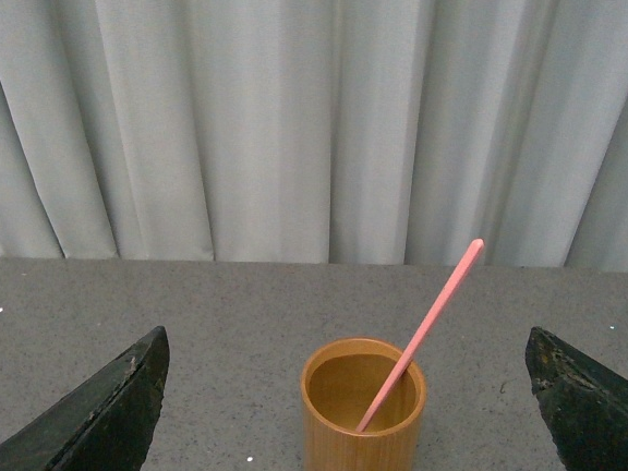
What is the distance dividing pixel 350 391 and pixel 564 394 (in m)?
0.268

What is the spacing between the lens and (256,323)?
520 mm

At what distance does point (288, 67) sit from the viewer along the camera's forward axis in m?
0.497

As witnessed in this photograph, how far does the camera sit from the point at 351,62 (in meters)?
0.532

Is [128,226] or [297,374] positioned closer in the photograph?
[297,374]

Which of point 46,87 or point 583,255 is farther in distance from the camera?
point 583,255

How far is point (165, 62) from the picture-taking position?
0.495 m

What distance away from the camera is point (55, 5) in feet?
1.612

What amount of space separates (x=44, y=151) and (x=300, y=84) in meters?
0.330

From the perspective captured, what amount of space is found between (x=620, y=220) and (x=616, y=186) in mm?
54

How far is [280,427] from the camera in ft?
1.304

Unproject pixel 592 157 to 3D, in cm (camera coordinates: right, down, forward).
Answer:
(36.1, -10.1, 56.8)

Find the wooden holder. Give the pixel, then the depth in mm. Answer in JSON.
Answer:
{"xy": [363, 421], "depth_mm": 311}

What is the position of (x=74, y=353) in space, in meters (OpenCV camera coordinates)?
(-0.267, 0.132, 0.473)

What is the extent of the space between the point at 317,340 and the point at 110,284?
29.8cm

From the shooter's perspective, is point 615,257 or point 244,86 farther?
point 615,257

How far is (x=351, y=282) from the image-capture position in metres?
0.595

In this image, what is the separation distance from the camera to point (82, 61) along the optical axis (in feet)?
1.714
